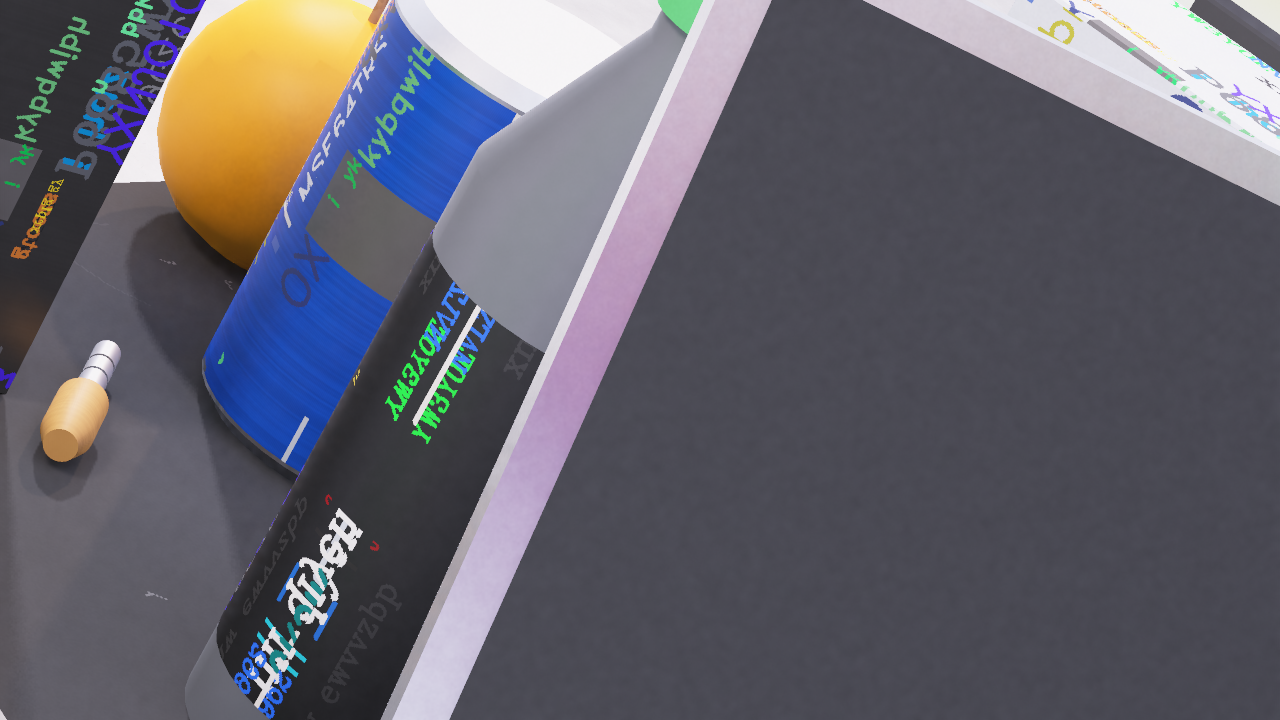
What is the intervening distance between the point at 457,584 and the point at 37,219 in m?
0.201

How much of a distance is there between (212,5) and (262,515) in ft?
9.501

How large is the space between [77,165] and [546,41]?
11.7cm

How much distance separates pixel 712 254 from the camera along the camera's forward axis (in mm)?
623

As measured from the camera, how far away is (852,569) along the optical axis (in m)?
0.633

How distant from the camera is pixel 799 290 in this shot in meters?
0.627

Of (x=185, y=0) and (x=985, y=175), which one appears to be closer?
(x=985, y=175)

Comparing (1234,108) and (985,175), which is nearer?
(985,175)

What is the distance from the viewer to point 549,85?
807 mm

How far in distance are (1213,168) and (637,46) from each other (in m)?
0.110

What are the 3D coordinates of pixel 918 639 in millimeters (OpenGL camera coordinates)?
(48, -49, -637)

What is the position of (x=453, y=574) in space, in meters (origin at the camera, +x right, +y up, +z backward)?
(-0.032, -0.036, -0.620)

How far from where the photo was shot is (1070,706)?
0.645 m

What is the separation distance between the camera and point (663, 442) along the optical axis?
624 millimetres

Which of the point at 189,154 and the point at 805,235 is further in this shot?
the point at 189,154

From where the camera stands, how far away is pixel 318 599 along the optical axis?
2.298 feet

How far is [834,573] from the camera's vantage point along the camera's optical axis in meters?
0.633

